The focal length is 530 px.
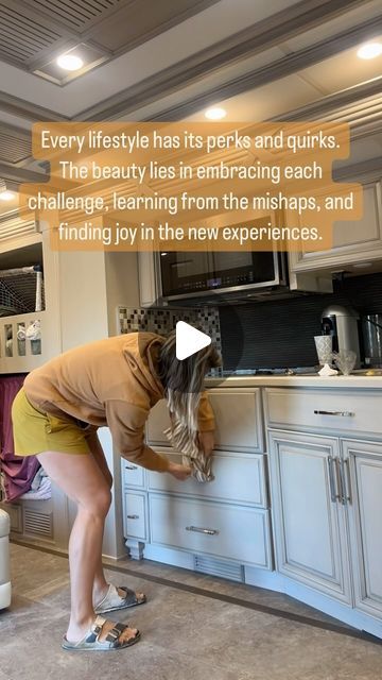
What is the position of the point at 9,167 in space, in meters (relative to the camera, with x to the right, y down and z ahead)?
(-0.92, -0.87, 2.68)

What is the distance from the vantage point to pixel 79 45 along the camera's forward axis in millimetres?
1735

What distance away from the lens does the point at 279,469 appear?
221 cm

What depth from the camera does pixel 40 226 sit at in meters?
3.18

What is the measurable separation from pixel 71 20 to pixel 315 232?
1.35 metres

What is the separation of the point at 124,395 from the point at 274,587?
1.20 meters

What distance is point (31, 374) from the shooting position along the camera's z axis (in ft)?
6.82

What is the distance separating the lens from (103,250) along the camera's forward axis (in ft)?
9.59

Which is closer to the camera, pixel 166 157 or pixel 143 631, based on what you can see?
pixel 143 631

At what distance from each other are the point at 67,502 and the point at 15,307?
1.40 m

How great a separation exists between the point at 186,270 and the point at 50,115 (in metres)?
1.03

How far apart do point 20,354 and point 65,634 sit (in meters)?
1.76

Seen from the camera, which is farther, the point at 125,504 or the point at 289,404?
the point at 125,504

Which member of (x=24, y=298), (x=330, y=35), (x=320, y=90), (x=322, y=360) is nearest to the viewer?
(x=330, y=35)

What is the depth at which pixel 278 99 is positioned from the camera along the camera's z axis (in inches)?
84.3

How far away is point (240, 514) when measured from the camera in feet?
7.75

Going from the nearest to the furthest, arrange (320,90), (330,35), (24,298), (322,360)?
(330,35)
(320,90)
(322,360)
(24,298)

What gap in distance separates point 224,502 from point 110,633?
2.43 ft

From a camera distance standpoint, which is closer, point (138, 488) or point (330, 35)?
point (330, 35)

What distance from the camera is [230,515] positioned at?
2.40 meters

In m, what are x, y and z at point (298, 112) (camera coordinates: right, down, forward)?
(0.44, -0.94, 2.18)

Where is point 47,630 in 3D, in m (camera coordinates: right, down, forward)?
(-0.57, 1.14, 2.08)

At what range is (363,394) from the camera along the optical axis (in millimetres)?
1886
